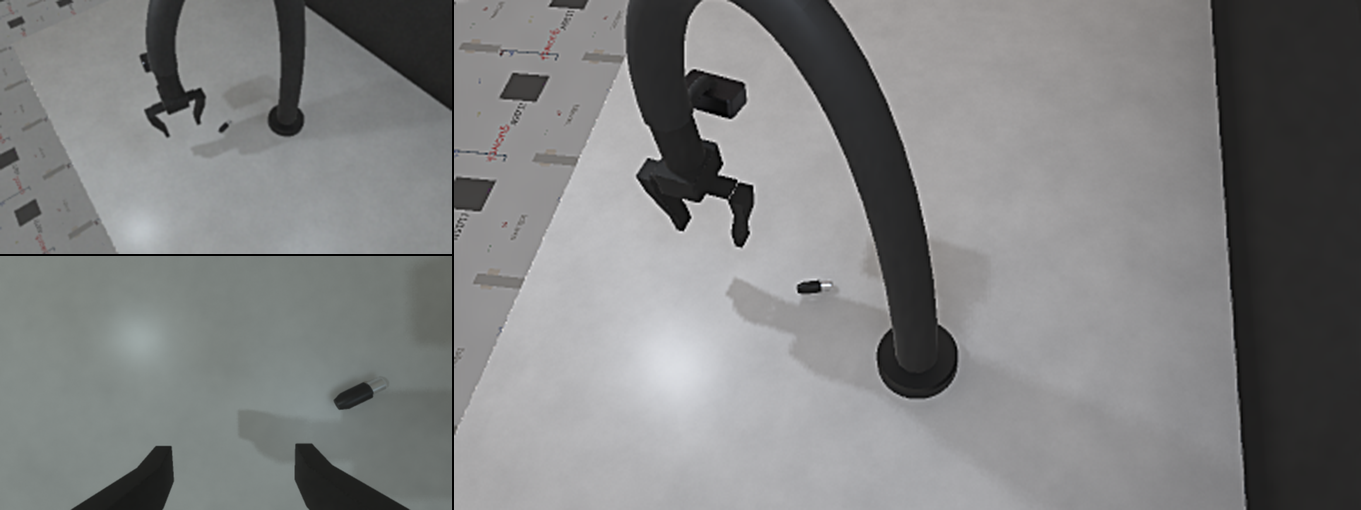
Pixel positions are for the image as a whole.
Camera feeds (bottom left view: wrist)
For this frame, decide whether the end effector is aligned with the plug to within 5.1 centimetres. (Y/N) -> N
